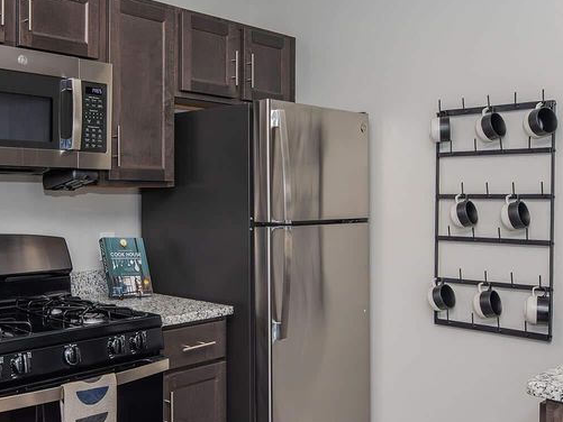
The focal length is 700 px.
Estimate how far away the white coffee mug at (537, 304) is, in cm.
267.0
